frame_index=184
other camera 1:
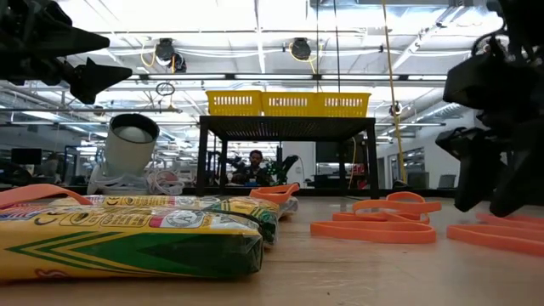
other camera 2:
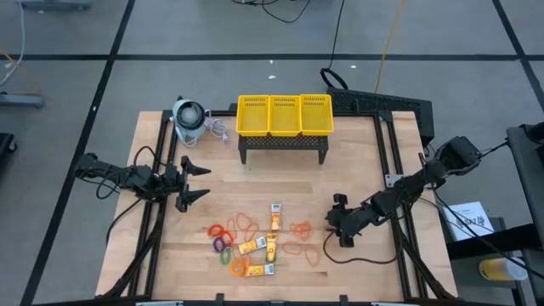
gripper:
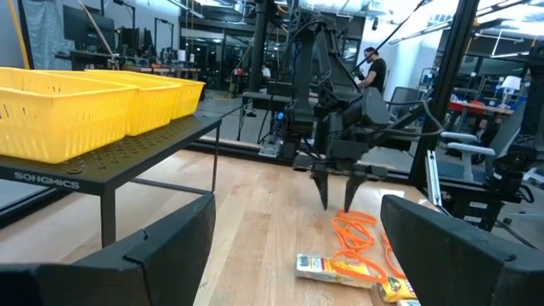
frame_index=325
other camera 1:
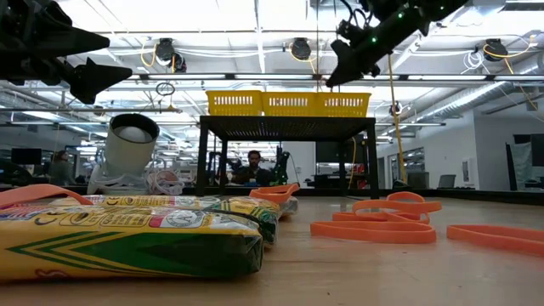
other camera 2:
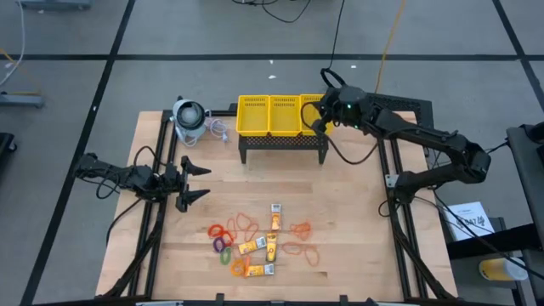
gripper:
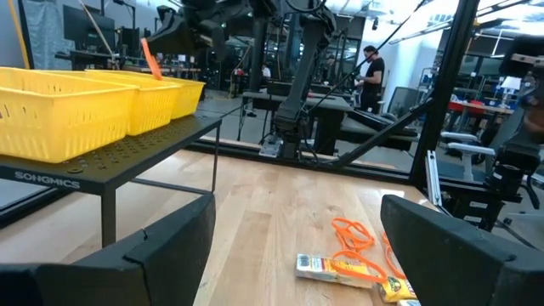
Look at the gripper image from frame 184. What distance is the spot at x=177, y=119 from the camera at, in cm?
43.5 cm.

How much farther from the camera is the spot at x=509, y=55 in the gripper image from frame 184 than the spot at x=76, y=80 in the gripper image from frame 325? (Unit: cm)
377.2 cm.

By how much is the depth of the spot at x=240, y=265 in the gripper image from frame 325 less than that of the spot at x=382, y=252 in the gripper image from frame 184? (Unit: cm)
7.4 cm.

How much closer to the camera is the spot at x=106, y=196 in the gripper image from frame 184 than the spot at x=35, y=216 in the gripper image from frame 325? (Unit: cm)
19.8 cm.

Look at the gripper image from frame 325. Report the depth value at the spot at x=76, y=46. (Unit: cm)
357.8 cm.

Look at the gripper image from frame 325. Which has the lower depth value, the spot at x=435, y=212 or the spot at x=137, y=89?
The spot at x=435, y=212.

